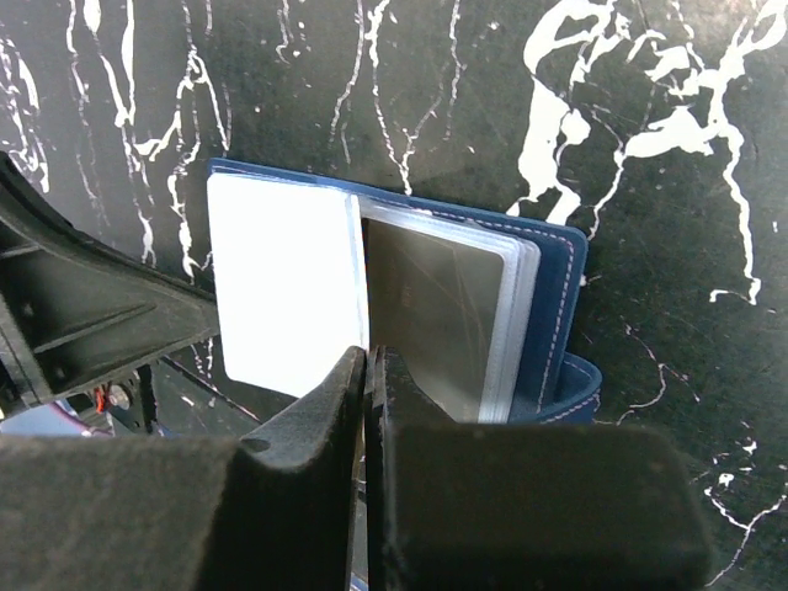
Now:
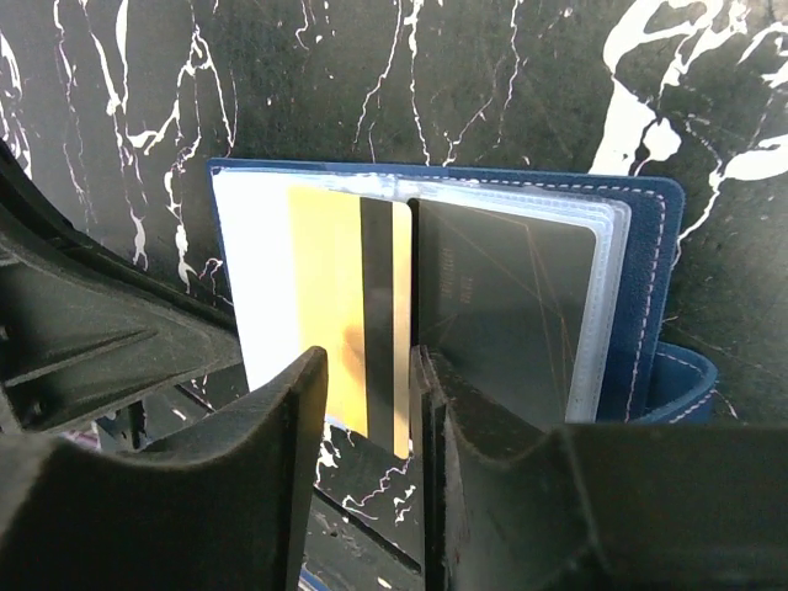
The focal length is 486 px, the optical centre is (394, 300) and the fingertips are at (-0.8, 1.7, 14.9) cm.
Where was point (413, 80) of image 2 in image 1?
[375, 86]
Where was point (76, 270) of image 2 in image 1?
[86, 255]
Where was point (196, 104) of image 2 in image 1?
[194, 113]
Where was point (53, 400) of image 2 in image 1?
[73, 367]
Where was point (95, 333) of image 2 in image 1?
[103, 308]
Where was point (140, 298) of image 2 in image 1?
[140, 277]
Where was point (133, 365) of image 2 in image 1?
[137, 335]
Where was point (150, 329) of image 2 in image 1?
[150, 303]
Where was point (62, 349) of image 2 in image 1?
[77, 323]
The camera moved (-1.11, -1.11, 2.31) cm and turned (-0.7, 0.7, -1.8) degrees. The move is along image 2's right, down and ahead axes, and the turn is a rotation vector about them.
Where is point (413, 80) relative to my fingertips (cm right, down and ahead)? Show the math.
In image 1: (375, 86)
Lens distortion: small
With the camera's turn undone = (375, 86) rotated by (0.7, -0.7, 1.8) degrees = (376, 78)
Shift in x = 376 - 413 = -37 px
Pixels from centre = 376 - 394 = -18 px
Depth = (focal length * move right - pixels from centre * move ahead) / shift = (486 * (-1.11) - (-18) * 2.31) / (-37) = (-539.46 - (-41.58)) / (-37) = -497.88 / (-37) = 13.5 cm
Right of the camera = (x - centre x) * depth / focal length = (413 - 394) * 13.5 / 486 = 0.5 cm
Down from the camera = (y - centre y) * depth / focal length = (80 - 300) * 13.5 / 486 = -6.1 cm
From the fingertips = (right, down, depth) - fingertips = (0.5, -6.1, 13.5) - (-0.8, 1.7, 14.9) = (1.3, -7.8, -1.4) cm
Is that point where the fingertips would close? no
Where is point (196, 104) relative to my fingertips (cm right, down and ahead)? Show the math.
In image 1: (194, 113)
Lens distortion: small
With the camera's turn undone = (194, 113) rotated by (0.7, -0.7, 1.8) degrees = (192, 99)
Shift in y = 99 - 104 = -5 px, too small to triangulate
Estimated depth: about 18.4 cm
Right of the camera = (x - centre x) * depth / focal length = (196 - 394) * 18.4 / 486 = -7.5 cm
Down from the camera = (y - centre y) * depth / focal length = (104 - 300) * 18.4 / 486 = -7.4 cm
From the fingertips = (right, down, depth) - fingertips = (-7.5, -7.4, 18.4) - (-0.8, 1.7, 14.9) = (-6.7, -9.1, 3.5) cm
Is that point where the fingertips would close? no
